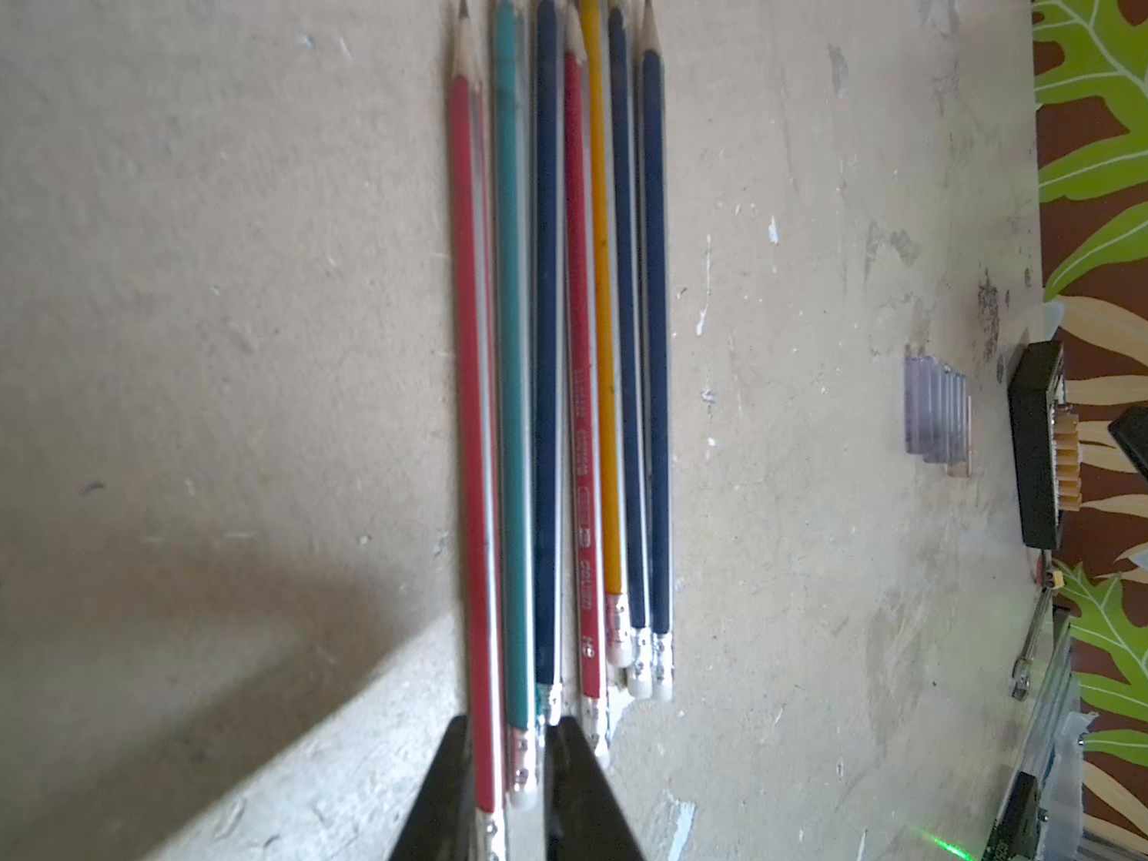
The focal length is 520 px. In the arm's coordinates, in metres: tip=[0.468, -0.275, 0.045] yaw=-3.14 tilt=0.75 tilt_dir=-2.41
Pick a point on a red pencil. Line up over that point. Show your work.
Red pencil: pixel (480, 480)
Spot straight below the gripper: (446, 697)
Error right in the picture ≈ 0.006 m
Error up in the picture ≈ 0.046 m
Picture right, in the arm's axes = (cos(yaw), sin(yaw)) = (cos(-3.14), sin(-3.14)) = (-1.000, -0.002)
Picture up, in the arm's axes = (-sin(yaw), cos(yaw)) = (0.002, -1.000)
Move = error right × picture right + error up × picture up = 0.006 × (-1.000, -0.002) + 0.046 × (0.002, -1.000) = (-0.006, -0.046) m
Target = tip + move = (0.468, -0.275) + (-0.006, -0.046) = (0.462, -0.321) m
Distance to move = √((-0.006)² + (-0.046)²) = 0.046 m
Lined up already (within 0.02 m)? 0.046 ≥ 0.02, so no
